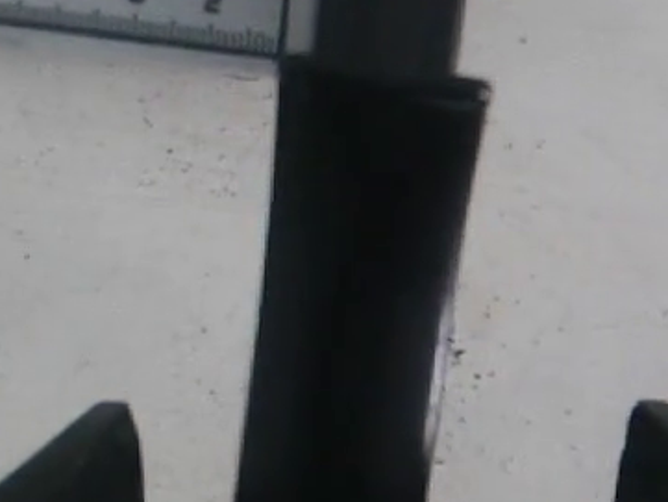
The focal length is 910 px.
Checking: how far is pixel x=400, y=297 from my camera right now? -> Roughly 3.5 inches
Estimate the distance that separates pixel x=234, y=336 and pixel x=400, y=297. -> Roughly 3.2 inches
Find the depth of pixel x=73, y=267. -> Roughly 6.6 inches
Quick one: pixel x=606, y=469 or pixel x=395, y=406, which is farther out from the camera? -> Pixel x=606, y=469
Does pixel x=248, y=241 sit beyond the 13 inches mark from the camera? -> No
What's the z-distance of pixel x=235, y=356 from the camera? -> Roughly 6.6 inches
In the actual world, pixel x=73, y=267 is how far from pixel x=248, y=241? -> Roughly 1.3 inches
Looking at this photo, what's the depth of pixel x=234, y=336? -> Roughly 6.6 inches
